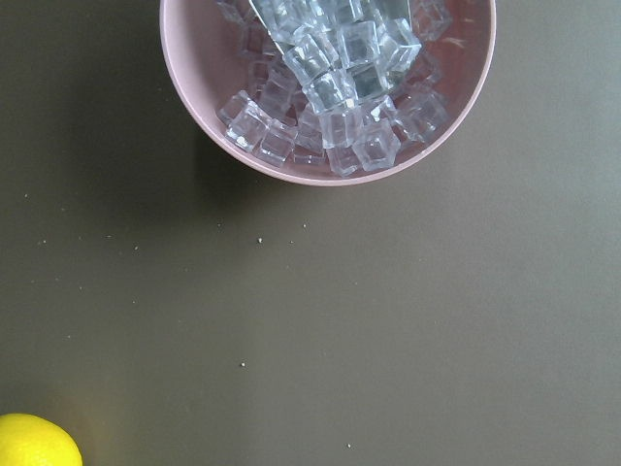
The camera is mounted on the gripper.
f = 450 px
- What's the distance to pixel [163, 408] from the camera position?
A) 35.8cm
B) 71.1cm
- A
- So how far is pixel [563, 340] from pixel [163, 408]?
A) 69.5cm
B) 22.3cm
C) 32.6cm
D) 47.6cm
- C
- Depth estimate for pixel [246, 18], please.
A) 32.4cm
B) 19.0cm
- A
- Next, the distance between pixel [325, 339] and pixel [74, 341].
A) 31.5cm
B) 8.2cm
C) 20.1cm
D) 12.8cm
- C
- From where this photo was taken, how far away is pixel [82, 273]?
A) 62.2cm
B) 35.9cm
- B
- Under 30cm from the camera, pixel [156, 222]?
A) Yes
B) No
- B
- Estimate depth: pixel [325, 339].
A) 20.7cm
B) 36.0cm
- B
